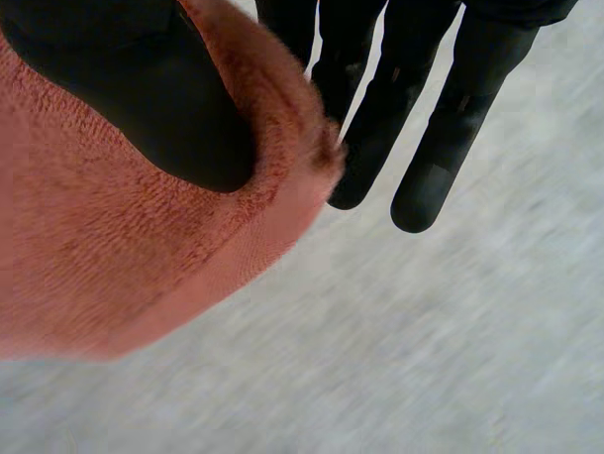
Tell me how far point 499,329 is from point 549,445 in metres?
0.203

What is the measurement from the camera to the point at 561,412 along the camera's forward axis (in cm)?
62.6

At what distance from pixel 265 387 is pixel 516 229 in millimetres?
450

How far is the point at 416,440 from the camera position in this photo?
57.3 cm

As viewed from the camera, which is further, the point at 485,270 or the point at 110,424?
the point at 485,270

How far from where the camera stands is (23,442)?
1.519 ft

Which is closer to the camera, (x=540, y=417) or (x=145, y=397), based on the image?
(x=145, y=397)

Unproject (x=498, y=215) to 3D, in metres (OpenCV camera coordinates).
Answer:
(0.306, -0.018, 0.611)

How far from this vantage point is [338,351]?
55.0 centimetres

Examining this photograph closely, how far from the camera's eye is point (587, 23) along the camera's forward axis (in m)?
0.659

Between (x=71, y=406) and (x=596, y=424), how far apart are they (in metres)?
0.782

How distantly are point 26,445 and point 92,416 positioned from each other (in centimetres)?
7.8

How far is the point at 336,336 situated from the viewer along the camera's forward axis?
55.0 centimetres

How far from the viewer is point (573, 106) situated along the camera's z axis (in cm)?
64.8

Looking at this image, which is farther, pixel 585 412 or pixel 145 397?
pixel 585 412

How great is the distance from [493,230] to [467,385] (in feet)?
0.781

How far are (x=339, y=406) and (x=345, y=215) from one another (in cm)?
26.8

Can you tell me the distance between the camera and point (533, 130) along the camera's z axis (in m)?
0.629

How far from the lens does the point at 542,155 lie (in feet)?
2.072

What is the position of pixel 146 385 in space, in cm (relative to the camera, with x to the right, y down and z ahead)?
(-19.9, 20.1, 49.4)

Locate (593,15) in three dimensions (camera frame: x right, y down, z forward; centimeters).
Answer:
(49.7, -36.0, 66.2)
